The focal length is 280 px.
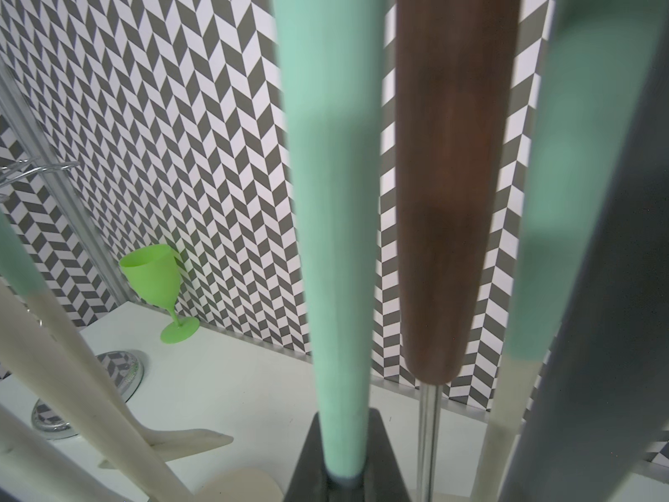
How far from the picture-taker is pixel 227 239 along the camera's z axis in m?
0.43

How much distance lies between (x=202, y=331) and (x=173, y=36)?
43.4cm

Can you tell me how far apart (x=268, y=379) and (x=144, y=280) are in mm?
275

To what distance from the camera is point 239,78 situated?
30.6 cm

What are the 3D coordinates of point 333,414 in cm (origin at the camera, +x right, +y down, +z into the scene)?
(0.0, 2.7, 5.0)

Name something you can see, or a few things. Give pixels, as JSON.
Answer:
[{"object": "brown-handled utensil", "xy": [450, 196]}, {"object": "mint handle", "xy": [330, 218]}]

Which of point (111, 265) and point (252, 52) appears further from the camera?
point (111, 265)

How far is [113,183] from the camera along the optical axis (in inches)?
19.14

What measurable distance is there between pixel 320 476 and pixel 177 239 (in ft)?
1.66

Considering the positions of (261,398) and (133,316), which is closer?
(261,398)

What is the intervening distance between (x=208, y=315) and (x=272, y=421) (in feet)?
0.88

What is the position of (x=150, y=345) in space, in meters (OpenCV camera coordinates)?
(-0.346, 0.166, 0.501)

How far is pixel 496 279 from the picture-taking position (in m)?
0.30

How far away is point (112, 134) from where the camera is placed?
1.402 feet

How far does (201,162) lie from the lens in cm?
37.9

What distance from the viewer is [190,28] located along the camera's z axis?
29.7cm

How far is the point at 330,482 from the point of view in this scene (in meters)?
0.06

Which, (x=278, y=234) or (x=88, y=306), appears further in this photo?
(x=88, y=306)
